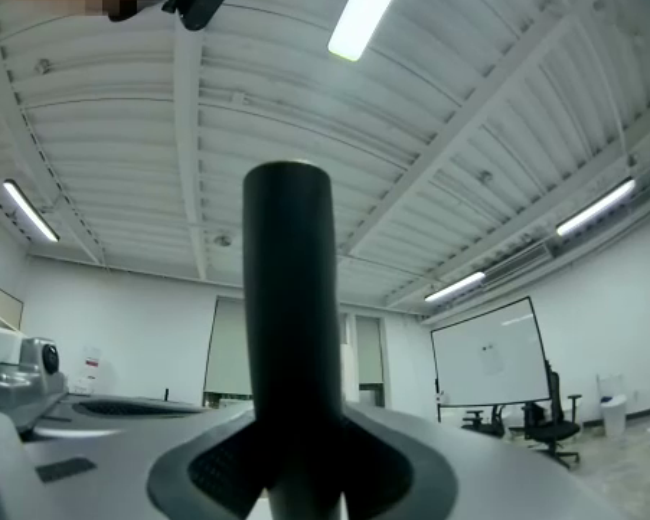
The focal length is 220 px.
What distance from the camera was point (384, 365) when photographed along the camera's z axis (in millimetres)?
3927

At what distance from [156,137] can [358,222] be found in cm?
213.7

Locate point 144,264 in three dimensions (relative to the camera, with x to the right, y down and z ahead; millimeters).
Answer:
(-2785, -11, 2781)

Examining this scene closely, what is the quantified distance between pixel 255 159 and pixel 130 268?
2748 millimetres

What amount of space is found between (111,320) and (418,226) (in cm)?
448.7

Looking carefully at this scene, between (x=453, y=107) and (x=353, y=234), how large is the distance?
1.640 m

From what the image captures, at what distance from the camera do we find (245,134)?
1.556 metres

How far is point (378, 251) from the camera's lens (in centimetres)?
300.0

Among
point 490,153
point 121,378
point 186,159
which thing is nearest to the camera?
point 186,159

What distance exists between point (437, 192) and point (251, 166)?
179.8 cm

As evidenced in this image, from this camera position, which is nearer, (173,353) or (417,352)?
(173,353)

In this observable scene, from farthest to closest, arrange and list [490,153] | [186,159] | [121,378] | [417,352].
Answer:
[417,352]
[121,378]
[490,153]
[186,159]

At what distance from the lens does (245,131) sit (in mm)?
1535

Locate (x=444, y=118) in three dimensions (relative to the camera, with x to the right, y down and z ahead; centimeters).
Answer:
(93.0, -111.4, 148.8)

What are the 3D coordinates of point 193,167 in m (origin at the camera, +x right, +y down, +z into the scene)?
(-1.093, -0.818, 1.640)

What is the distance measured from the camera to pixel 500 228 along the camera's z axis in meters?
2.451

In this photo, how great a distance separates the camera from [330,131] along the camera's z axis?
1.607 metres

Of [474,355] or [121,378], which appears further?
[121,378]

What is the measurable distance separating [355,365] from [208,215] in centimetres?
338.2

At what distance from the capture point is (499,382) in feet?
4.895

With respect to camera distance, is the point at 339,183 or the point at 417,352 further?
the point at 417,352

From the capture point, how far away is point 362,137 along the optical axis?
165.7cm

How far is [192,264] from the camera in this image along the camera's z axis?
9.953 feet
